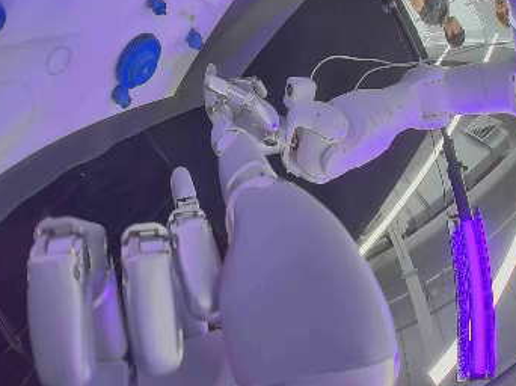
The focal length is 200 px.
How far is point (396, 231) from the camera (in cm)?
227.7
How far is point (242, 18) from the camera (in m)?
0.341
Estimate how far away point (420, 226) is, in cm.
232.4
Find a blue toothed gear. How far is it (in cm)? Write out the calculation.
Pixel: (136, 64)
Edge pixels: (125, 88), (151, 35)
Apparent span = √((151 - 125)² + (88 - 35)²) = 59 px
True span ≈ 5.7 cm
Depth = focal length × true span / apparent span = 200 × 5.7 / 59 = 19.3 cm
